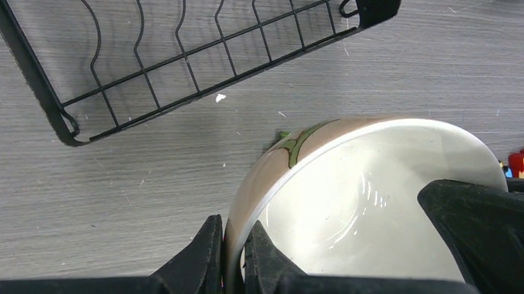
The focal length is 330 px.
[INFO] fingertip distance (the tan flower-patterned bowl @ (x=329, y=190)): 5.4 centimetres
